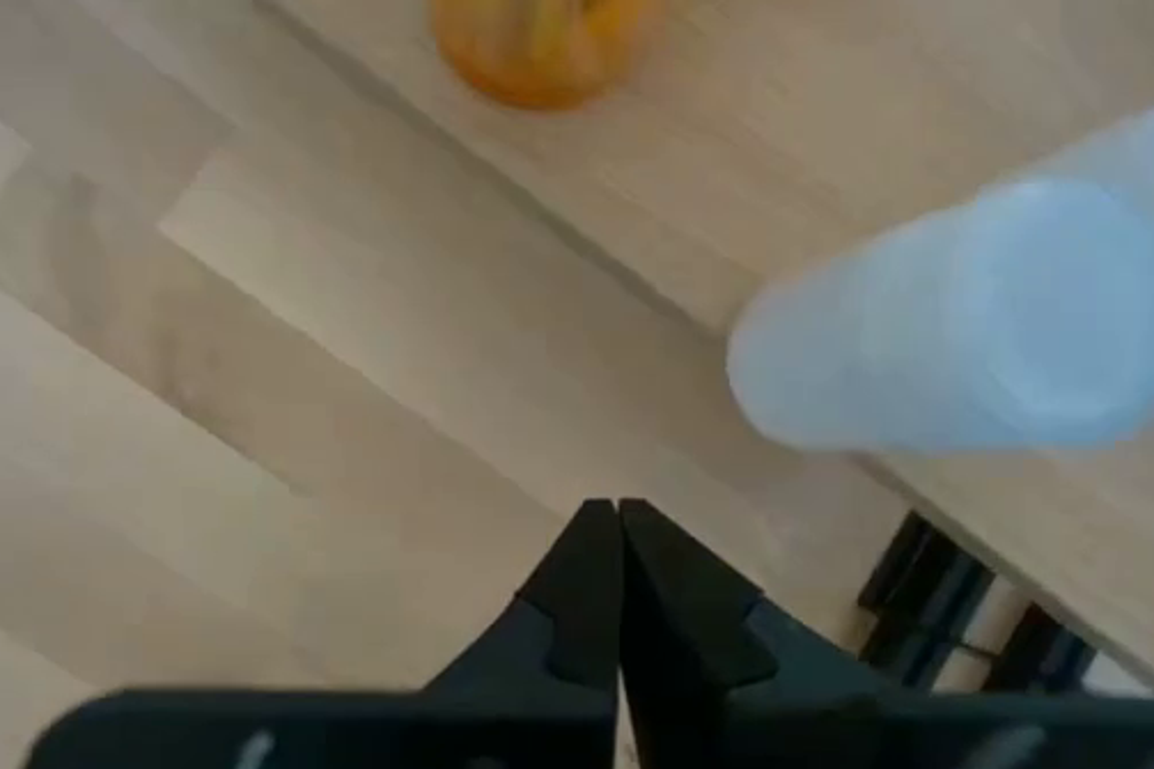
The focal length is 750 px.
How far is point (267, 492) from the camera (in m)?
0.266
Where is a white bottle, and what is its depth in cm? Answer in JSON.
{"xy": [987, 333], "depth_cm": 8.3}
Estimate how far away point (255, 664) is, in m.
0.263
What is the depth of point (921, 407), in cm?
9.2
